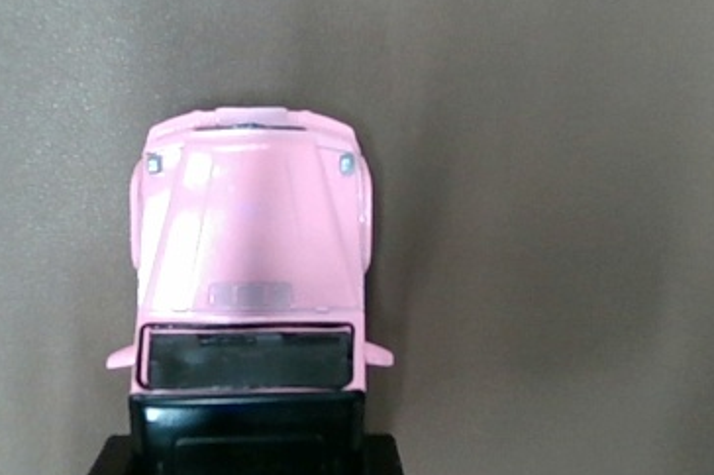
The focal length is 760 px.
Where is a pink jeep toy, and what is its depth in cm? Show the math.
Pixel: (248, 197)
Edge pixels: (245, 108), (250, 391)
Size in pixels = sqrt((250 - 245)**2 + (391 - 108)**2) = 283 px
True size ~ 5.7 cm
Distance from the camera = focal length * true size / size in pixels = 760 * 5.7 / 283 = 15.3 cm
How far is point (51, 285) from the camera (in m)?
0.181
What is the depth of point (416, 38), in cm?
18.0
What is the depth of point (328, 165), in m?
0.151
